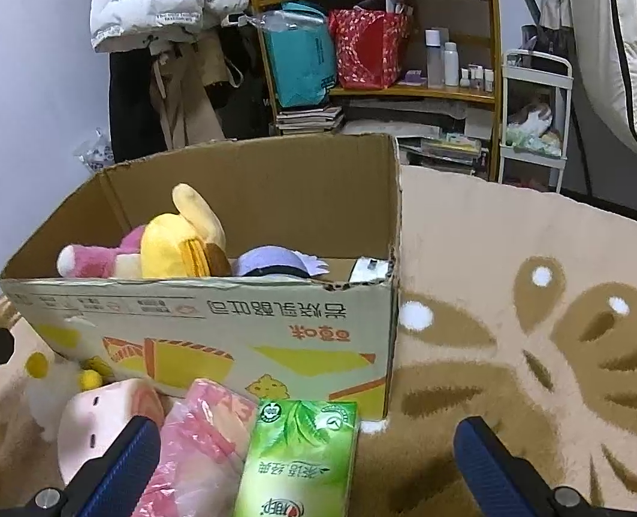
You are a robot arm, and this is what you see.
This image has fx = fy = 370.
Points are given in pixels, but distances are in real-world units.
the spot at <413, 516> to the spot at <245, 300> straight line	5.4 inches
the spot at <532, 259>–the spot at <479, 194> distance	5.6 inches
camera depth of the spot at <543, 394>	7.4 inches
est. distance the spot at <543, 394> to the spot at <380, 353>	5.0 inches
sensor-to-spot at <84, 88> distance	39.9 inches
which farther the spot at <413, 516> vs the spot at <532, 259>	the spot at <532, 259>
